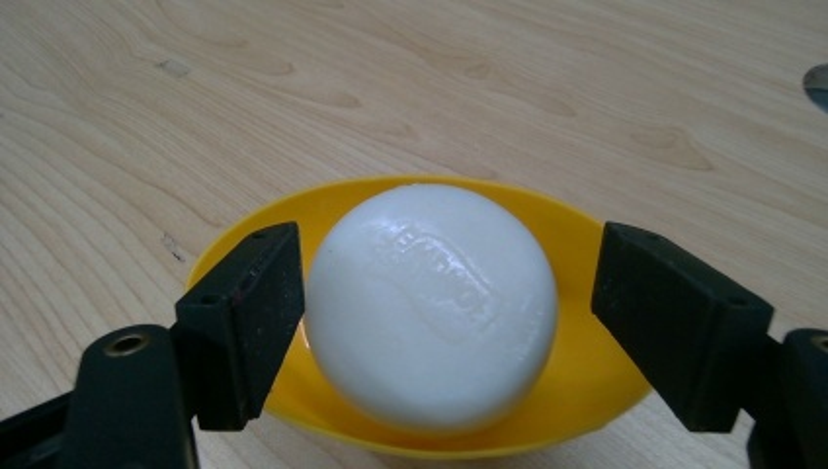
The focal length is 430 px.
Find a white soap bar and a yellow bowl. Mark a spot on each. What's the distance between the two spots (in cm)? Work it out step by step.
White soap bar: at (432, 296), depth: about 10.0 cm
Yellow bowl: at (584, 382), depth: about 10.4 cm
Offset in the image plane: about 4.4 cm
Depth offset = 10.4 - 10.0 = 0.4 cm
Distance = sqrt(offset in the image plane^2 + depth offset^2) = sqrt(4.4^2 + 0.4^2) = 4.4 cm
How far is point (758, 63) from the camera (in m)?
0.231
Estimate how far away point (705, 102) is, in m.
0.218
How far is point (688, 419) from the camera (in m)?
0.070
